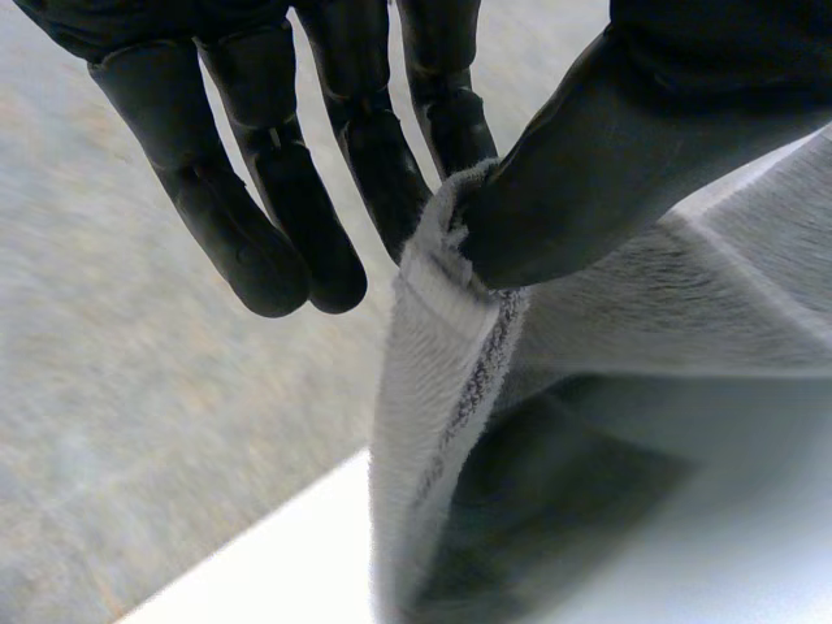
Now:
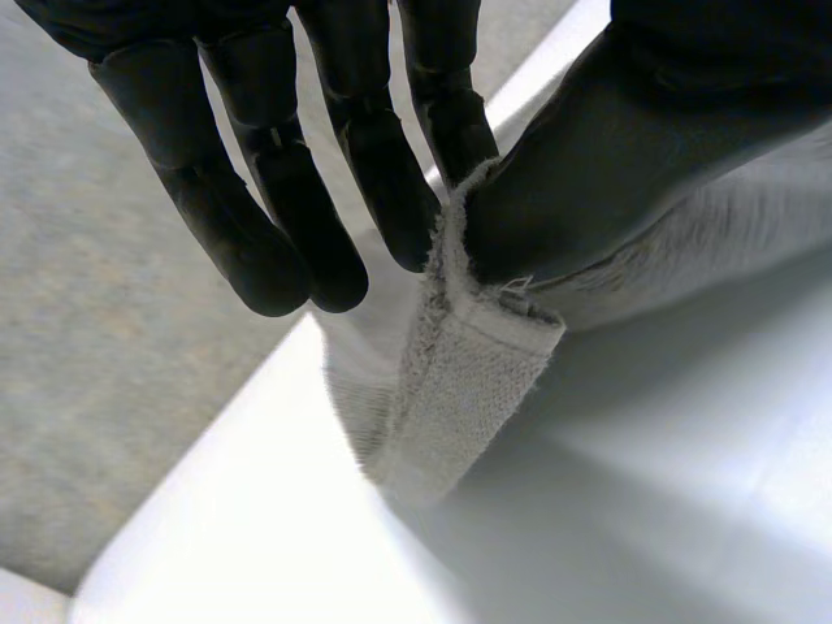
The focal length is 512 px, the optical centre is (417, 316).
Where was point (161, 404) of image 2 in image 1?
[206, 494]
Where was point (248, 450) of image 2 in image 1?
[283, 596]
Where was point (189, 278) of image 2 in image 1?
[279, 367]
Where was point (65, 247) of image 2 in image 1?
[171, 305]
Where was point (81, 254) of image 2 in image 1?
[184, 315]
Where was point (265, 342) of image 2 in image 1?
[334, 455]
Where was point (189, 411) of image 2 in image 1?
[231, 509]
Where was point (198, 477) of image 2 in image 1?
[216, 601]
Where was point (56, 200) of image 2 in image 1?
[180, 258]
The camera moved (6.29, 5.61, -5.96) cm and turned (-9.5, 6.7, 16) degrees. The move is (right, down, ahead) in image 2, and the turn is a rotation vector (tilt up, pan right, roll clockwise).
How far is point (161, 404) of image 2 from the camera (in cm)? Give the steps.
Same point in image 1: (206, 494)
Lens distortion: small
Corrected for the turn = (206, 494) rotated by (9.5, -6.7, -16) degrees = (193, 469)
Parallax in y = 469 - 404 = 65 px
Pixels from centre = 469 - 316 = 153 px
Depth = (focal length × move down - pixels from centre × move ahead) / parallax = (512 × 5.61 - 153 × (-5.96)) / 65 = (2872.32 - (-911.88)) / 65 = 3784.2 / 65 = 58.2 cm
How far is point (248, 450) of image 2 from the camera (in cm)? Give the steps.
Same point in image 1: (283, 596)
Lens distortion: small
Corrected for the turn = (283, 596) rotated by (9.5, -6.7, -16) degrees = (299, 533)
Parallax in y = 533 - 450 = 83 px
Pixels from centre = 533 - 316 = 217 px
Depth = (focal length × move down - pixels from centre × move ahead) / parallax = (512 × 5.61 - 217 × (-5.96)) / 83 = (2872.32 - (-1293.32)) / 83 = 4165.64 / 83 = 50.2 cm
